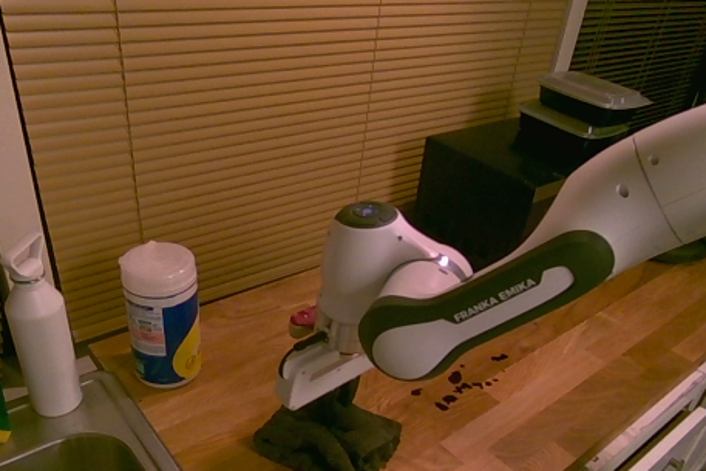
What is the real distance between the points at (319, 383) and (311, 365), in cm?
4.5
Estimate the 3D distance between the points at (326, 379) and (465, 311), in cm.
26.2
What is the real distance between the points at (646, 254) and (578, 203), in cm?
7.7
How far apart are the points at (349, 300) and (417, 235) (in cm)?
10.8
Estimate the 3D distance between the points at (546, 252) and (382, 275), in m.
0.203
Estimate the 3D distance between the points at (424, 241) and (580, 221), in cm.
18.8
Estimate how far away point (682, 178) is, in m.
0.507
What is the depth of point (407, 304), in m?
0.608
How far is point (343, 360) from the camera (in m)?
0.797
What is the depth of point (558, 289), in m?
0.554
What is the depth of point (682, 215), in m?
0.519
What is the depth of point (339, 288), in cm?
71.0
